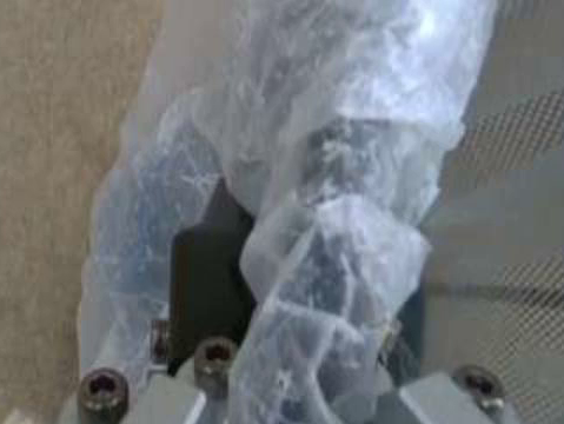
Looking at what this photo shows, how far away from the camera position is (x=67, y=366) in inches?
14.36

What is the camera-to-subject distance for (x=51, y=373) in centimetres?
35.9

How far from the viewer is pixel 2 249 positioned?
347mm

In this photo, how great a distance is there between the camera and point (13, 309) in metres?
0.348

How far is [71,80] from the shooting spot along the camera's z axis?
14.89 inches

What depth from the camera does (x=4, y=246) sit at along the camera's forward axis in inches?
13.69

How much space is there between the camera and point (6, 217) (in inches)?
13.77

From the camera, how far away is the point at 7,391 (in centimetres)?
34.5

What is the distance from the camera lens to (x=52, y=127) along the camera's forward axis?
369 mm
